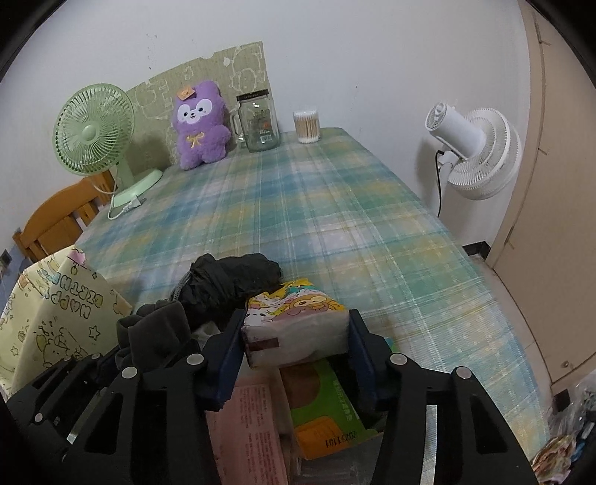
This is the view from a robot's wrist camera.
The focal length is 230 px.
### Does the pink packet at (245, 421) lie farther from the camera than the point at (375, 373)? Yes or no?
yes

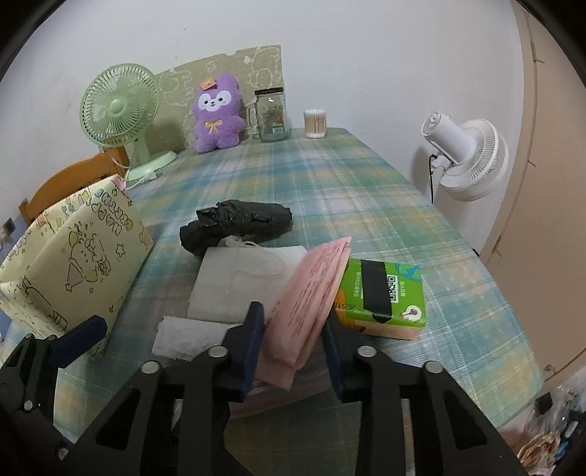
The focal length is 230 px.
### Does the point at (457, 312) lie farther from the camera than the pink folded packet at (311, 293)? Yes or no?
yes

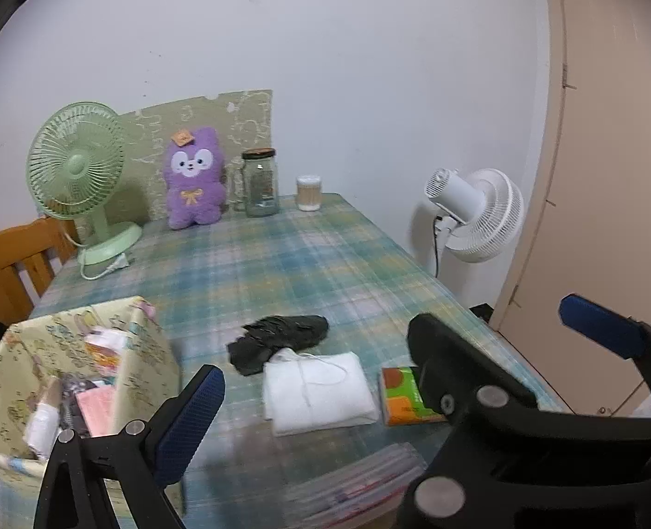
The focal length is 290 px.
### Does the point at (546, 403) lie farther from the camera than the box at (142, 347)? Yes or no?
yes

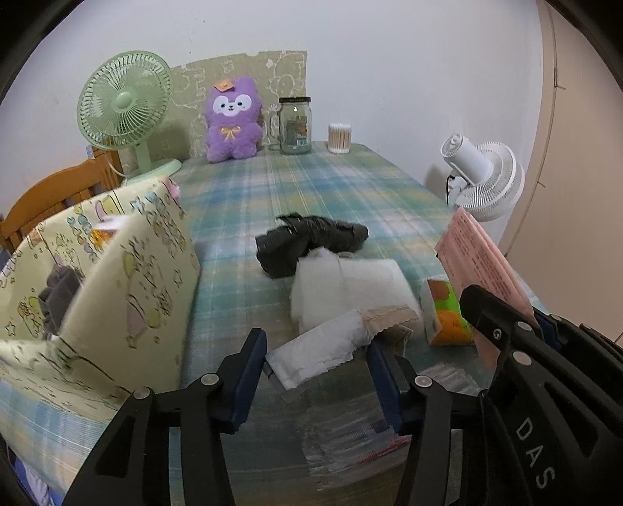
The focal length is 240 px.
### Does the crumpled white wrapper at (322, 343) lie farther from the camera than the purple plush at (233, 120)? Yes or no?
no

